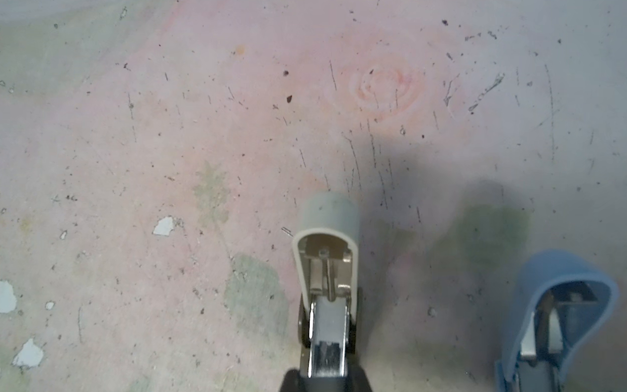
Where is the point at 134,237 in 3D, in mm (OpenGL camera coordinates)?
(-99, -22, -189)

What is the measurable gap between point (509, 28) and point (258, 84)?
5.69 inches

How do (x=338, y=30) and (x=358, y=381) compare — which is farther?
(x=338, y=30)

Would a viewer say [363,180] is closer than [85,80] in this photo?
Yes

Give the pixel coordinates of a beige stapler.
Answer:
(326,275)

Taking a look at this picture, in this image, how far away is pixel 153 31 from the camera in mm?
214

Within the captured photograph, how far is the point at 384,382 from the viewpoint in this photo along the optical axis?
0.159 metres

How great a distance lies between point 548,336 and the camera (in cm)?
13.2

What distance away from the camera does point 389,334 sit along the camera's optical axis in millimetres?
163

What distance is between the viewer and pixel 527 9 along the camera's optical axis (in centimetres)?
18.5

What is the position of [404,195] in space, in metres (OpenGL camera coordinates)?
(0.048, 0.000, -0.174)

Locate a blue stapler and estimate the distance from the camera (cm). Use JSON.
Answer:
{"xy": [559, 321], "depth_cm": 13.2}

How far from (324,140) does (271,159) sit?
31mm

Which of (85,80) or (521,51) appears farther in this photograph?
(85,80)

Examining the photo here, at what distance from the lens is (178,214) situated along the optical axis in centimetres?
18.8

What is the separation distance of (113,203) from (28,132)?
0.247 feet

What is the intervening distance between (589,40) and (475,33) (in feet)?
0.193

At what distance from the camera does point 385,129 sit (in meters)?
0.182

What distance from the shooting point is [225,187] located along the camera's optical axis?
7.38 inches
